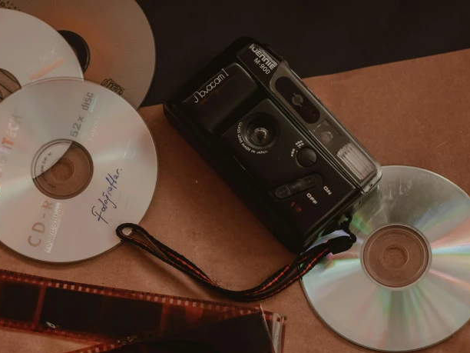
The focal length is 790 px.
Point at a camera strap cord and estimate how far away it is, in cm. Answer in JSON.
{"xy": [259, 289], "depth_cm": 49.0}
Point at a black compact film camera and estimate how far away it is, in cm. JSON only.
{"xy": [273, 142], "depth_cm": 47.0}
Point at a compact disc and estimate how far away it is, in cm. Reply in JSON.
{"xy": [62, 170], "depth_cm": 50.5}
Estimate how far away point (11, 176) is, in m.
0.497
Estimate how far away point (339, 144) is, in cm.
46.6
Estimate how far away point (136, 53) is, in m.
0.516
